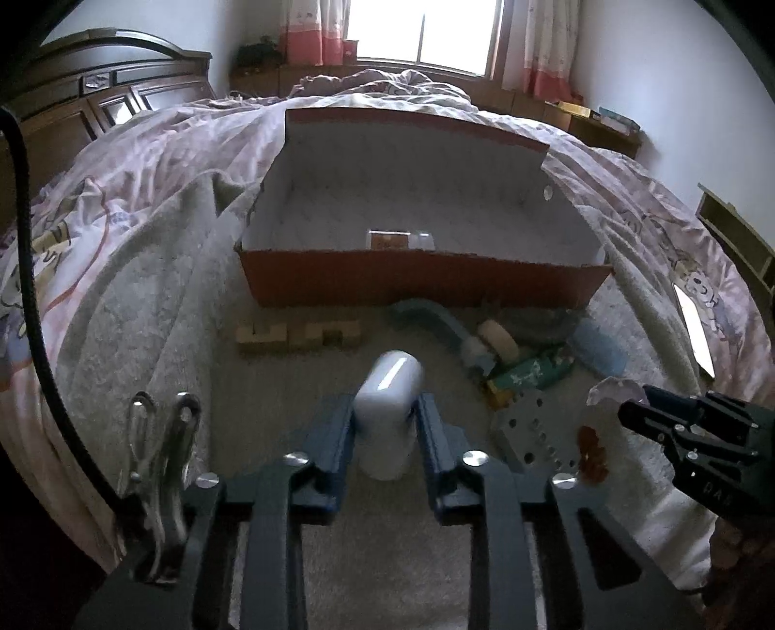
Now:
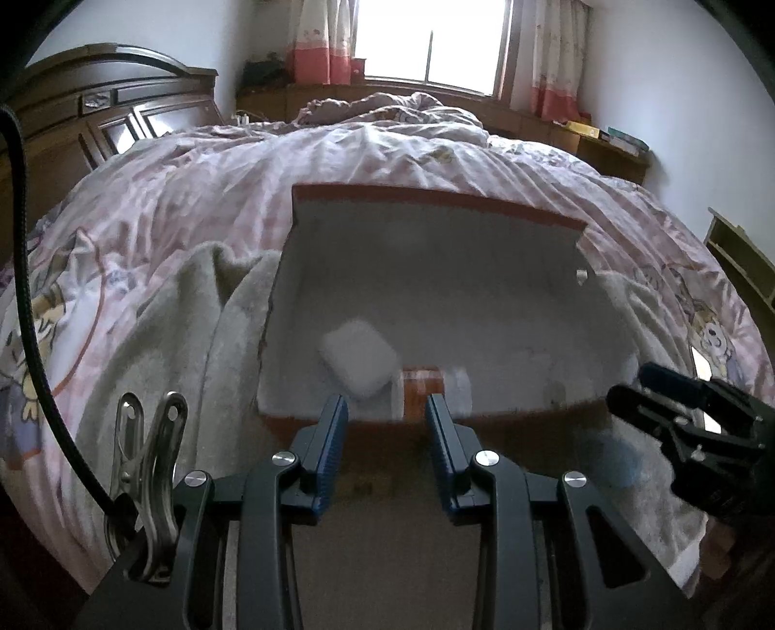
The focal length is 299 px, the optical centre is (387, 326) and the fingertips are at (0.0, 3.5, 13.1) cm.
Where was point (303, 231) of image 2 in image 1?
[293, 146]
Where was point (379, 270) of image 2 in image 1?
[360, 184]
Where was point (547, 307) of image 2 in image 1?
[517, 220]
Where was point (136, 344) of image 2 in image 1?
[138, 243]
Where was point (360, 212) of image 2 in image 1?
[342, 131]
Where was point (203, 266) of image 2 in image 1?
[204, 184]
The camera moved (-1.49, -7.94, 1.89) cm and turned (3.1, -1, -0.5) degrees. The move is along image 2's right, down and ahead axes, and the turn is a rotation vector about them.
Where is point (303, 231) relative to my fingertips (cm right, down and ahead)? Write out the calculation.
Match in image 1: (293, 146)
Lens distortion: too large to triangulate
Depth by eye ≈ 23.7 cm
Right of the camera ≈ -7.1 cm
Down from the camera ≈ -8.0 cm
Offset = (right, down, depth) - fingertips = (-7.1, -8.0, 23.7) - (0.0, 3.5, 13.1) = (-7.1, -11.5, 10.6) cm
If I closed now, would that point be between the fingertips? no
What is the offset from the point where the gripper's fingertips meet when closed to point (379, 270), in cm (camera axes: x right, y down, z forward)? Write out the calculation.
Match in image 1: (360, 184)
Lens distortion: too large to triangulate
Depth by eye ≈ 27.7 cm
Right of the camera = (x - centre x) × depth / focal length = (379 - 387) × 27.7 / 299 = -0.7 cm
Down from the camera = (y - centre y) × depth / focal length = (270 - 326) × 27.7 / 299 = -5.2 cm
Offset = (right, down, depth) - fingertips = (-0.7, -5.2, 27.7) - (0.0, 3.5, 13.1) = (-0.7, -8.7, 14.6) cm
If I closed now, would that point be between the fingertips? no
